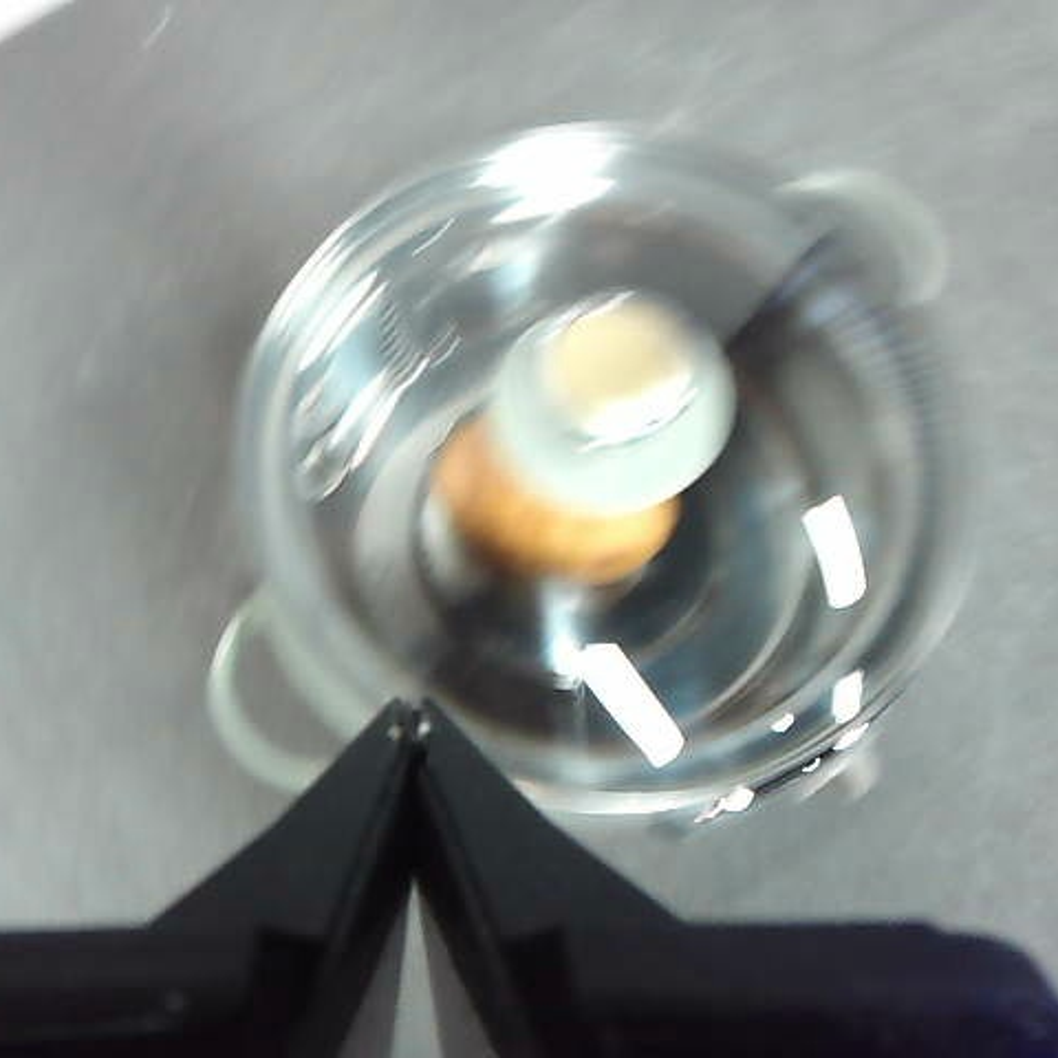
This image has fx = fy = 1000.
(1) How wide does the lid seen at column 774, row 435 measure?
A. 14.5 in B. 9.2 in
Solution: B
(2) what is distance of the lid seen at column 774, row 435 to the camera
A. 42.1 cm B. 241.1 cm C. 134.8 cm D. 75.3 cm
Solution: A
